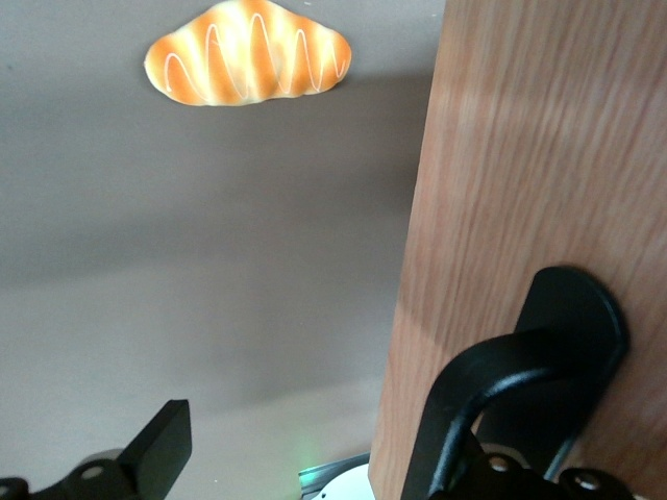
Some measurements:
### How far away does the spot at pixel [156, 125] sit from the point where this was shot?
around 11.5 in

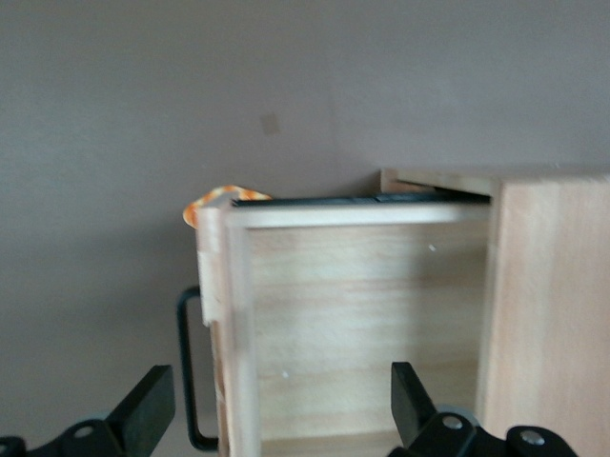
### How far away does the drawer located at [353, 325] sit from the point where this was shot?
around 16.0 in

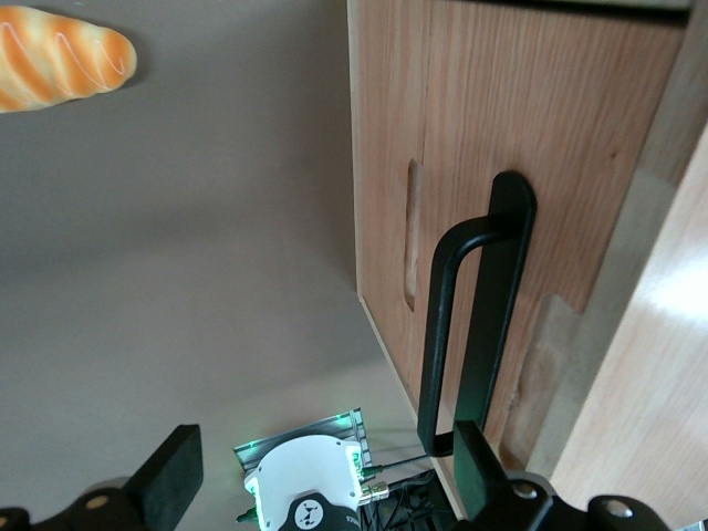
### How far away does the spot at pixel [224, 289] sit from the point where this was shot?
around 18.6 in

